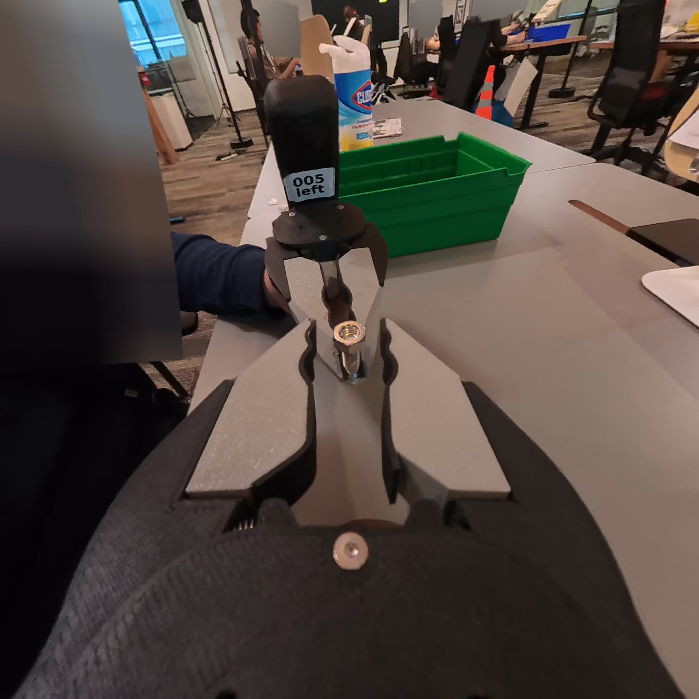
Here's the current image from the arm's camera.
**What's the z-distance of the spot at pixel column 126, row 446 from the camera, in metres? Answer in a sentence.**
In this image, the depth of the spot at pixel column 126, row 446 is roughly 0.307 metres.

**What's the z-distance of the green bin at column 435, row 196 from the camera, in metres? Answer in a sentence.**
In this image, the depth of the green bin at column 435, row 196 is roughly 0.377 metres.

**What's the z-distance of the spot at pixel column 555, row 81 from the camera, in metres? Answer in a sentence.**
In this image, the depth of the spot at pixel column 555, row 81 is roughly 4.858 metres.

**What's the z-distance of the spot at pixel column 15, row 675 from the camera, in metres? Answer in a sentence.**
In this image, the depth of the spot at pixel column 15, row 675 is roughly 0.216 metres.

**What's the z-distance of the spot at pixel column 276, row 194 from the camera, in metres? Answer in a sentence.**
In this image, the depth of the spot at pixel column 276, row 194 is roughly 0.712 metres.

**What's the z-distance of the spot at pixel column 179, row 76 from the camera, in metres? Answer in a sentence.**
In this image, the depth of the spot at pixel column 179, row 76 is roughly 4.978 metres.

